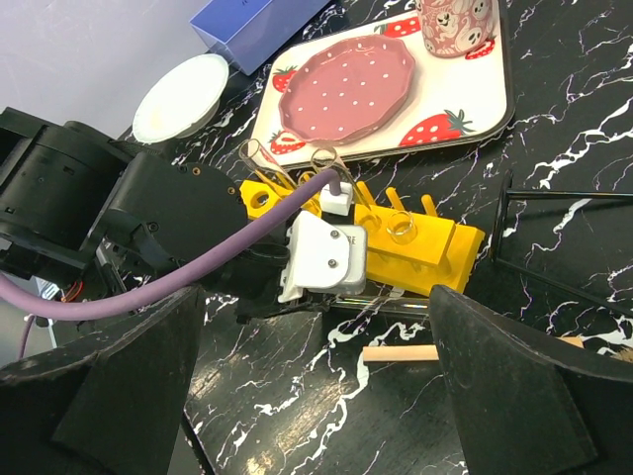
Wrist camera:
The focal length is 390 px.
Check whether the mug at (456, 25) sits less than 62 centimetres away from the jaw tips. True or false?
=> true
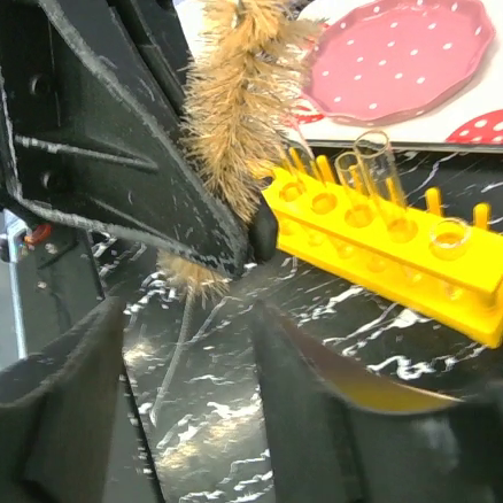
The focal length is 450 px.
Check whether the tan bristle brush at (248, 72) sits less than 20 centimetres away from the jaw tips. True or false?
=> true
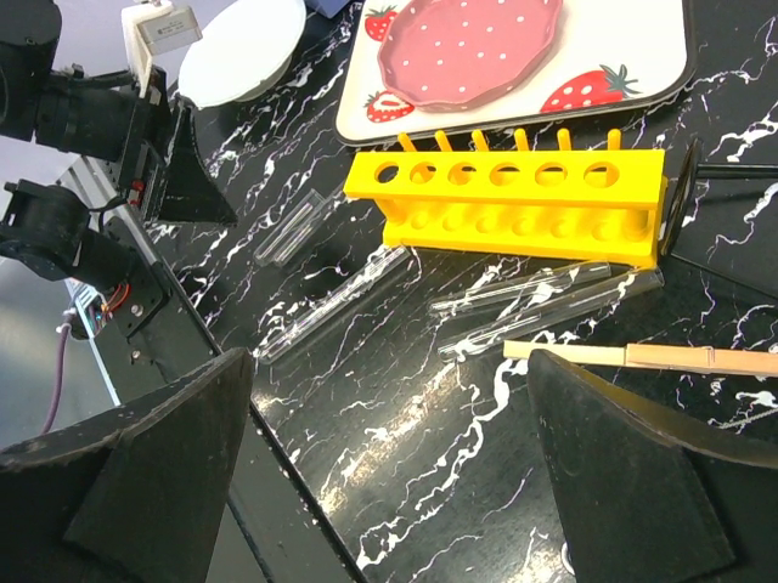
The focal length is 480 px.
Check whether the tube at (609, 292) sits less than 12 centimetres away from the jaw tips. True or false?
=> false
